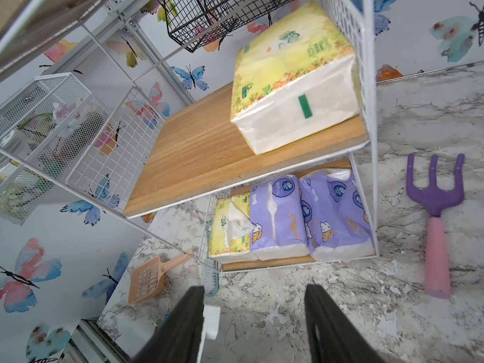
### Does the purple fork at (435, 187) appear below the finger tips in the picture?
No.

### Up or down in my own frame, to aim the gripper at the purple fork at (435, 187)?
Down.

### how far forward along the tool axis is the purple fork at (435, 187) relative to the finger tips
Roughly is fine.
24 centimetres.

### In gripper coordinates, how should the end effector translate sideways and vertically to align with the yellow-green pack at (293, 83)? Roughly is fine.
3 centimetres right, then 8 centimetres up.

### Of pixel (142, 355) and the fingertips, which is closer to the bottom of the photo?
Pixel (142, 355).

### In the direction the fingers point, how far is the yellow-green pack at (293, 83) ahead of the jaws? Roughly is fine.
9 centimetres.

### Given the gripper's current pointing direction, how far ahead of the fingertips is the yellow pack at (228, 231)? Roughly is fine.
25 centimetres.

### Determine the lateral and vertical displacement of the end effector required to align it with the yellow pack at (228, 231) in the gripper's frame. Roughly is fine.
4 centimetres left, then 17 centimetres down.

